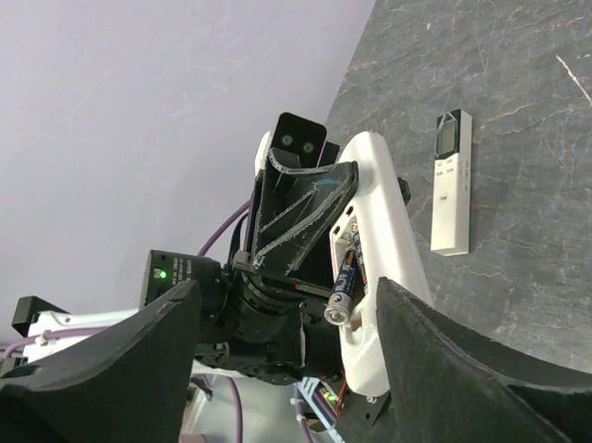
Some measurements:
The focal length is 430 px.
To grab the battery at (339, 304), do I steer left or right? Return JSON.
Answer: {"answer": "right"}
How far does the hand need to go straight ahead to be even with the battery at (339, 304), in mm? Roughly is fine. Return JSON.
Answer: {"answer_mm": 9}
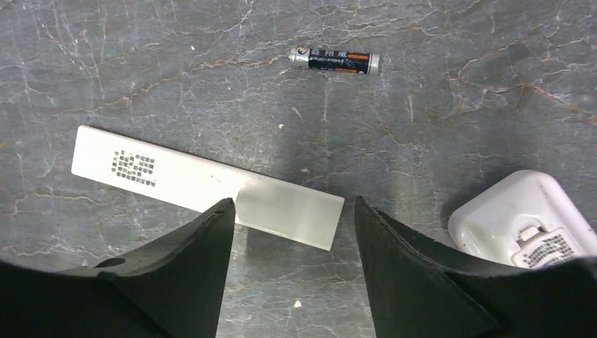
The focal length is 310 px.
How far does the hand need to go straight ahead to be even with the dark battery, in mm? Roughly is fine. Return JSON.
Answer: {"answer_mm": 50}
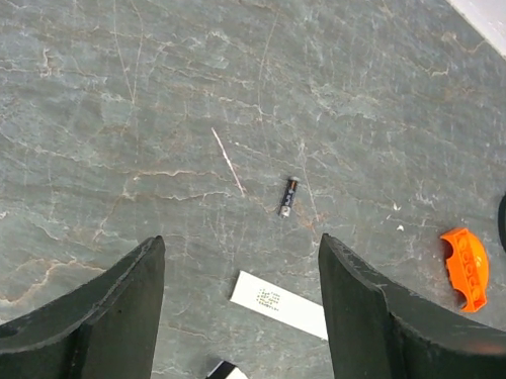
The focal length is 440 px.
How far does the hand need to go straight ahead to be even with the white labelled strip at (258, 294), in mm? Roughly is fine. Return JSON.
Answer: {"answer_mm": 104}
